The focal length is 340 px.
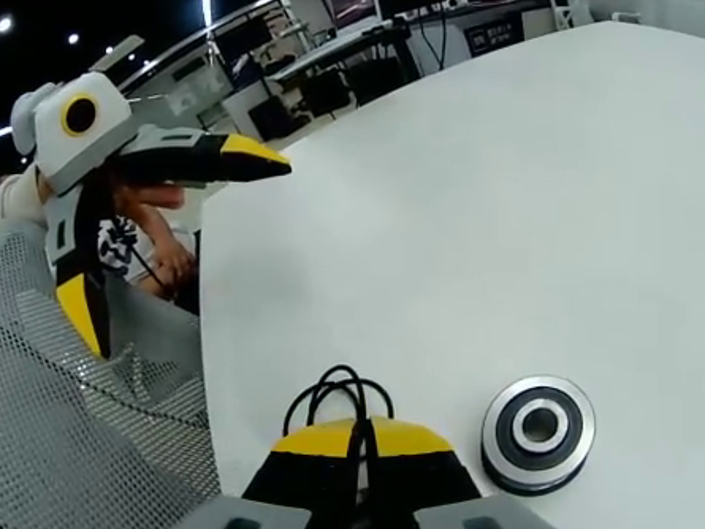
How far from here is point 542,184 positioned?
0.204m

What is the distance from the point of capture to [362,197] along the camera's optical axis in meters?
0.284

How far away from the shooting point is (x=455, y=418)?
0.123 m

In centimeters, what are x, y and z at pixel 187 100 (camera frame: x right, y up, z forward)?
(-270.4, 269.2, 455.6)

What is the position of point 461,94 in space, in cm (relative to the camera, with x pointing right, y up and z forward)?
(14.8, 22.9, 39.4)

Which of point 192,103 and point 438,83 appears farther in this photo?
point 192,103

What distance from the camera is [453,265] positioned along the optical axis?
7.34 inches

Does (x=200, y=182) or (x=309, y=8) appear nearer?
(x=200, y=182)

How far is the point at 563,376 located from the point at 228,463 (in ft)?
0.546

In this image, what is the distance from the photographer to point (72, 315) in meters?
0.128

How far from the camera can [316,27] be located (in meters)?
4.469

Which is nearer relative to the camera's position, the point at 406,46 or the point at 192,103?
the point at 406,46

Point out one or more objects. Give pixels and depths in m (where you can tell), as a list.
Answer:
- wheel (541, 431): 0.089 m
- rings (339, 396)

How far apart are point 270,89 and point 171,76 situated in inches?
104.59

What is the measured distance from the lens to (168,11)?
3239 mm

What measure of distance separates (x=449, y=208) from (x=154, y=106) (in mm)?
5992

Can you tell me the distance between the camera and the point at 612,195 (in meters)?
0.167

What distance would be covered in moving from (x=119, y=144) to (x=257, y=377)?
0.187 meters
